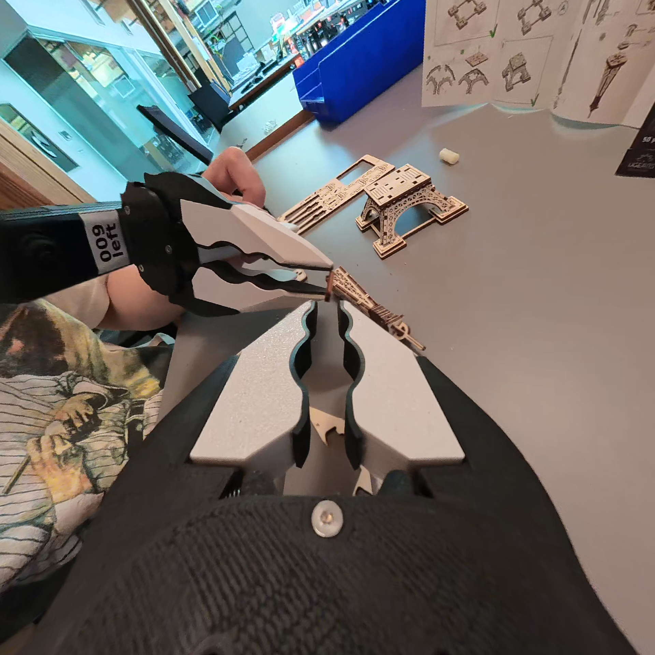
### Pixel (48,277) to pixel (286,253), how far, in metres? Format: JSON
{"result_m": 0.133}

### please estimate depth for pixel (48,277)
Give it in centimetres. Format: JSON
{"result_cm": 15.2}

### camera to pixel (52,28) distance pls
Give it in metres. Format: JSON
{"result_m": 3.366}

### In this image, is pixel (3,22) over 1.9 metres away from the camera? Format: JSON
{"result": true}

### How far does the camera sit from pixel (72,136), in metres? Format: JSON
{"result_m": 3.725}

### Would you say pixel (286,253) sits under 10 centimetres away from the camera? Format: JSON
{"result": false}

